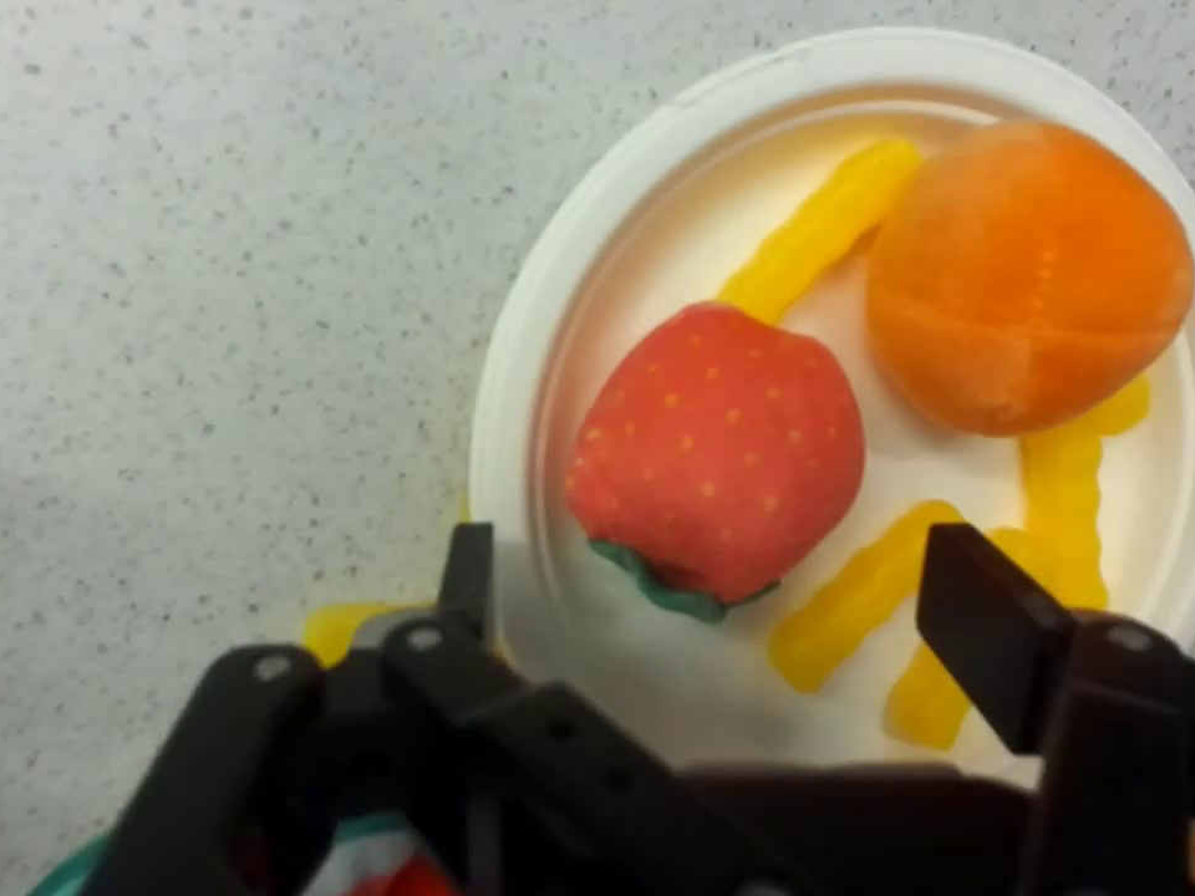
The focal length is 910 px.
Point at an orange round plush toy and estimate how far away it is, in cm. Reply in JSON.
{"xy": [1031, 263], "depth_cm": 15.5}
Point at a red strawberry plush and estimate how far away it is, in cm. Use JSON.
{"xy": [716, 471], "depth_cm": 14.7}
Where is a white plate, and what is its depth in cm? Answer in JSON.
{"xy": [710, 172], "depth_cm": 17.8}
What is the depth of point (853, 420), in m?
0.159
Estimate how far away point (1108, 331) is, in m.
0.155
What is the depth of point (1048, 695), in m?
0.126
